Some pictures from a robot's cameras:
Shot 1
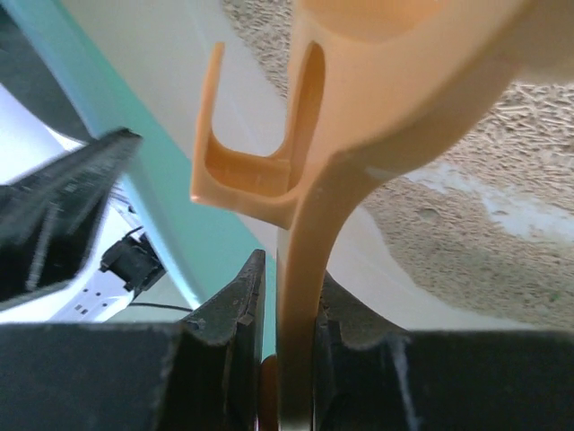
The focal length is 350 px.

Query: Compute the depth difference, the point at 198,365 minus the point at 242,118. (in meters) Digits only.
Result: -0.233
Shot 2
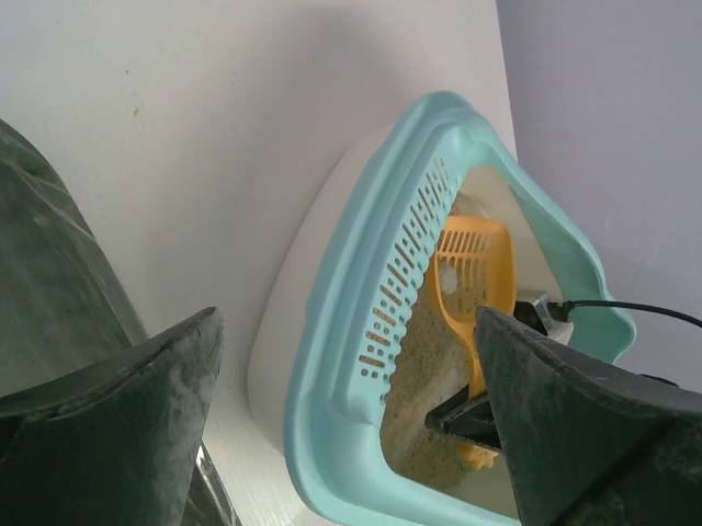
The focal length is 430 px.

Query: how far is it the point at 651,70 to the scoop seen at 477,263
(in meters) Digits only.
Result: 0.426
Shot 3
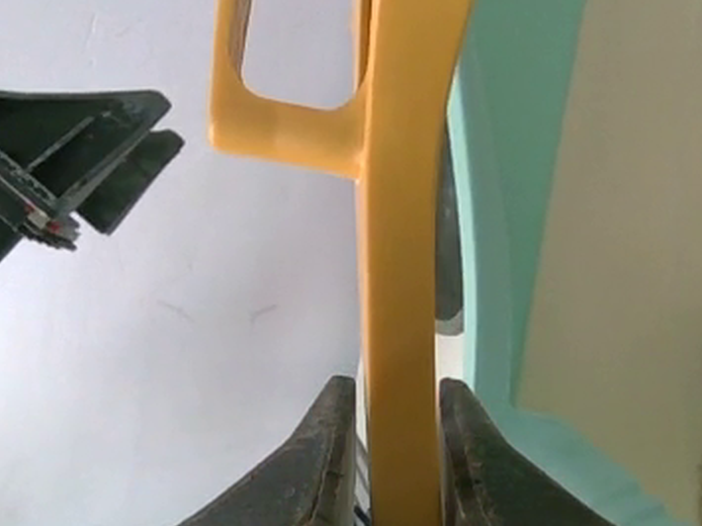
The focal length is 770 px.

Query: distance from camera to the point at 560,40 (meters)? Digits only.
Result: 0.263
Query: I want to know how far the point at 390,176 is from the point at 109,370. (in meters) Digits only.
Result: 0.855
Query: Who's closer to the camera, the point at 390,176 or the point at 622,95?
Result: point at 390,176
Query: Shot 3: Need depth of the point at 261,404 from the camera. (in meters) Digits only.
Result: 0.927
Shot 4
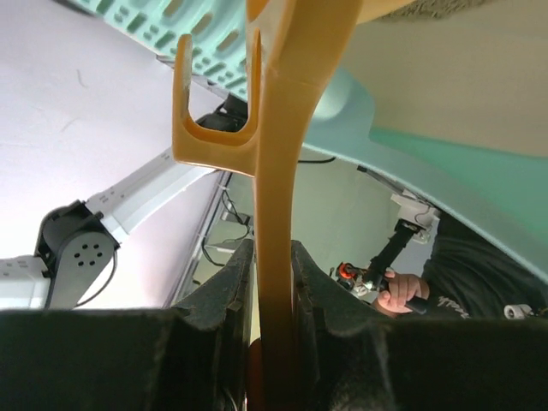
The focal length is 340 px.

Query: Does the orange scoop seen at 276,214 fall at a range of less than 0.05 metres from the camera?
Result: No
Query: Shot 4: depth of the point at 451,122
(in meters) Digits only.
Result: 0.177
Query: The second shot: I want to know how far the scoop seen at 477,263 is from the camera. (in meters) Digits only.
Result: 0.441
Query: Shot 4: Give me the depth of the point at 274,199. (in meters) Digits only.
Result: 0.084
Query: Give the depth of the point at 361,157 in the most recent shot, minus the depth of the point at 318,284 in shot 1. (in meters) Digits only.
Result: 0.100
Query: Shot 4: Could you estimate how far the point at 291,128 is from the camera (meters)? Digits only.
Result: 0.077
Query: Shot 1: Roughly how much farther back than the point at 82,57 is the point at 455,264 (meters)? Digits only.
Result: 0.127
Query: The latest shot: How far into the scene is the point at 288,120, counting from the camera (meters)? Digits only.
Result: 0.076
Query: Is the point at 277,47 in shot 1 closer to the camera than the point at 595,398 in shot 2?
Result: No
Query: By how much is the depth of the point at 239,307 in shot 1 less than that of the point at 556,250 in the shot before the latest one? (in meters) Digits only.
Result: 0.180
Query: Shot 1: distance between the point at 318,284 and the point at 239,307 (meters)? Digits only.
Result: 0.021
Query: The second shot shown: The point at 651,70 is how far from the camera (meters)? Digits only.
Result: 0.594
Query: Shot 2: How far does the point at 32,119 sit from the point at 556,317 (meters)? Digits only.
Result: 0.436
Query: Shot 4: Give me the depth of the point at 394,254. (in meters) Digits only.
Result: 1.064
